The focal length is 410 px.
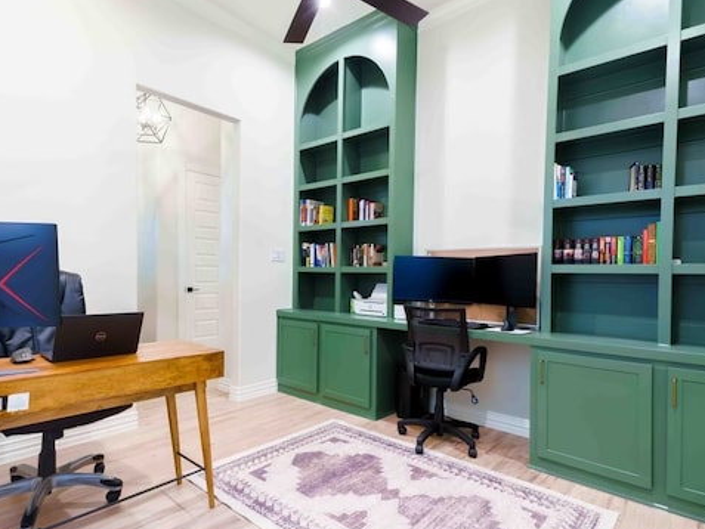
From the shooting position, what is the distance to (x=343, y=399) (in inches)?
134

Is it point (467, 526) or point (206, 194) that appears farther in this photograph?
point (206, 194)

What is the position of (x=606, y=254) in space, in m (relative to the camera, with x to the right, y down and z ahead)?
(1.53, -0.05, 2.56)

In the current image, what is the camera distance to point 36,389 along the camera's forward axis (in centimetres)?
142

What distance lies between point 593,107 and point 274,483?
3.04 metres

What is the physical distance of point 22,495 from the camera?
2042 mm

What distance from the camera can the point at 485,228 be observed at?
10.7ft

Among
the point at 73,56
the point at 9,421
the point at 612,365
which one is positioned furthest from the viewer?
the point at 73,56

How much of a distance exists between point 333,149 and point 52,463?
10.9ft

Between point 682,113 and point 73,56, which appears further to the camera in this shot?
point 73,56

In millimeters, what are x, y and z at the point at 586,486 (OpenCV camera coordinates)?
(1286, 1232, 2297)

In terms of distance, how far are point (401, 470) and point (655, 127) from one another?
248cm

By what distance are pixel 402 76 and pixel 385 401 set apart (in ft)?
8.85

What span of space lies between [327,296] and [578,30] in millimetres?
2892

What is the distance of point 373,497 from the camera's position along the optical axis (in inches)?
82.6

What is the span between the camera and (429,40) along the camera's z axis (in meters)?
3.62

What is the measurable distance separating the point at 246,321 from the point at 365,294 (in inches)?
45.0

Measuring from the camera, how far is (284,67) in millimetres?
4087

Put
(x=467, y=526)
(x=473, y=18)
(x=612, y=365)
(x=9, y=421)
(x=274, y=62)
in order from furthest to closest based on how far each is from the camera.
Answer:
(x=274, y=62)
(x=473, y=18)
(x=612, y=365)
(x=467, y=526)
(x=9, y=421)

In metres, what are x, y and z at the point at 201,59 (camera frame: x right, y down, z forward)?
(-1.25, -1.69, 3.39)

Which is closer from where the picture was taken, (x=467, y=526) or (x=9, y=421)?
(x=9, y=421)

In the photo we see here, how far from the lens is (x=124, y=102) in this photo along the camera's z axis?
2.92 m

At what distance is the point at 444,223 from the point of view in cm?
347
